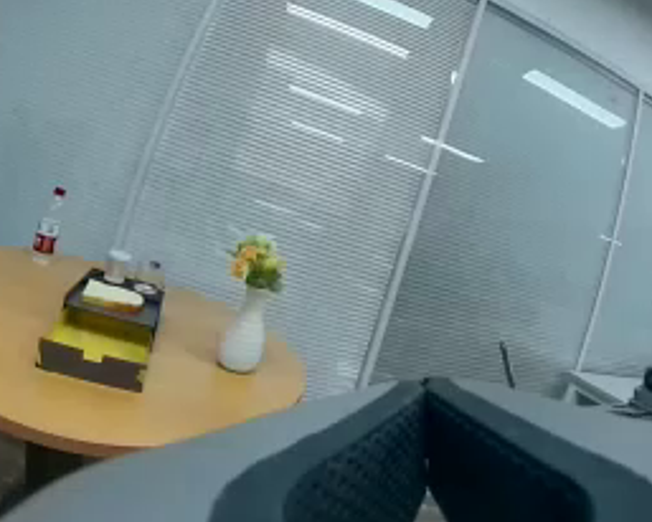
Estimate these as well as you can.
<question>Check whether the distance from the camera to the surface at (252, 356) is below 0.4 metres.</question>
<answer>no</answer>
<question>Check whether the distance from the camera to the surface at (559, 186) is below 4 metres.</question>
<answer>yes</answer>
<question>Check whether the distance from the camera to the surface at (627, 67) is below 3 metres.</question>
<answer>yes</answer>
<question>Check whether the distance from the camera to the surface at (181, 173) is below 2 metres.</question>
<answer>yes</answer>
